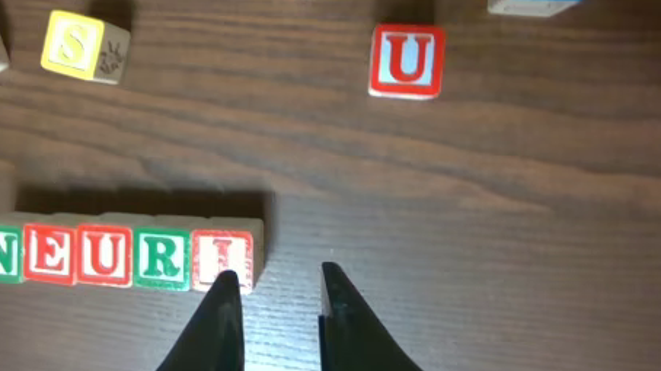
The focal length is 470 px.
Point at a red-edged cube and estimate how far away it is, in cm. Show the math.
Pixel: (408, 45)
Endpoints: (404, 98), (409, 24)
Size in pixels = √((409 − 404)² + (98 − 24)²) = 74 px
Physical size ≈ 3.2 cm
Depth = focal length × physical size / size in pixels = 470 × 3.2 / 74 = 20.3 cm
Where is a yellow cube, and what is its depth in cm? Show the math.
Pixel: (85, 56)
Endpoints: (45, 38), (125, 58)
Size in pixels = √((125 − 45)² + (58 − 38)²) = 82 px
Physical size ≈ 4.1 cm
Depth = focal length × physical size / size in pixels = 470 × 4.1 / 82 = 23.5 cm
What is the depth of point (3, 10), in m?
0.275
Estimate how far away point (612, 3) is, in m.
0.219
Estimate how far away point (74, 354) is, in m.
0.273
